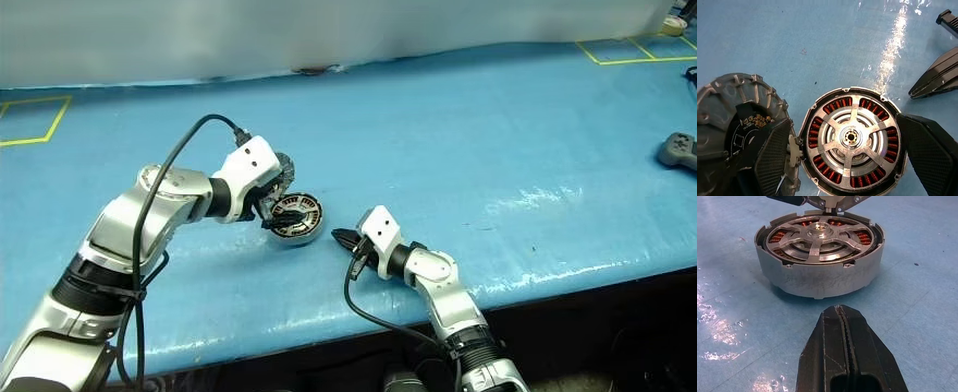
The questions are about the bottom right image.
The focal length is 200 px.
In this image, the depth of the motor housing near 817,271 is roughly 12.2 cm.
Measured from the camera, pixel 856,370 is 6.1 cm away.
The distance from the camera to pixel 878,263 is 14.5 cm.
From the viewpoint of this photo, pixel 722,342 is 12.0 cm away.
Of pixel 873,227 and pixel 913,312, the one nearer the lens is pixel 913,312.
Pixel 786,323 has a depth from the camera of 13.1 cm.
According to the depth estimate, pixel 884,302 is 14.7 cm from the camera.
